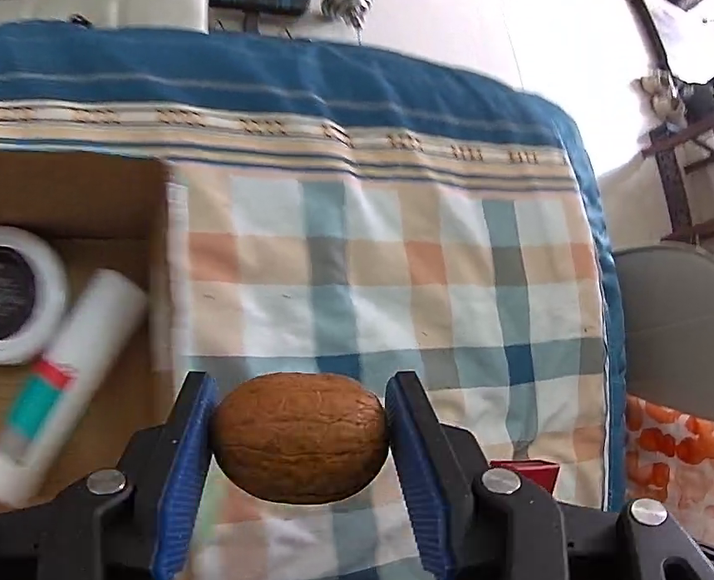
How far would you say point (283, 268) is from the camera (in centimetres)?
30.1

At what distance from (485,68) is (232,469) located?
1.539 m

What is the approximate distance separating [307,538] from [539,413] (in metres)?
0.190

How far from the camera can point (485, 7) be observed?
1.481 meters

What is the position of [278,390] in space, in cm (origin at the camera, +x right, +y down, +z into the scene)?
(-1.8, 2.4, 12.1)

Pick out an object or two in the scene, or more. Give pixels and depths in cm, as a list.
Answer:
- checked cloth (379, 269): 32.9 cm
- white tube (63, 381): 21.2 cm
- walnut (300, 437): 11.3 cm

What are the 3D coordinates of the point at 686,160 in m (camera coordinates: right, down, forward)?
(1.469, -0.524, 1.859)

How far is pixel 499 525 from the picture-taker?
0.084m

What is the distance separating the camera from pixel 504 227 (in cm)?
37.0

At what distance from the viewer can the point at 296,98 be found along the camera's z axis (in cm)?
31.6

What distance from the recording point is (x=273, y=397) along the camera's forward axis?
0.119m

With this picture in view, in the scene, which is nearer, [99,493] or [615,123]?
[99,493]

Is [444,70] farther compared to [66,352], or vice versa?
[444,70]

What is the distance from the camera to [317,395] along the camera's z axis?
0.121 metres

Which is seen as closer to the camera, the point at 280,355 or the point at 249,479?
the point at 249,479

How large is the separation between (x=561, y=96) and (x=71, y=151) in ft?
5.620

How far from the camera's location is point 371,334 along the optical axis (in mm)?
321

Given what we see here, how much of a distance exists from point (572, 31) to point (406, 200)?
1.824 metres
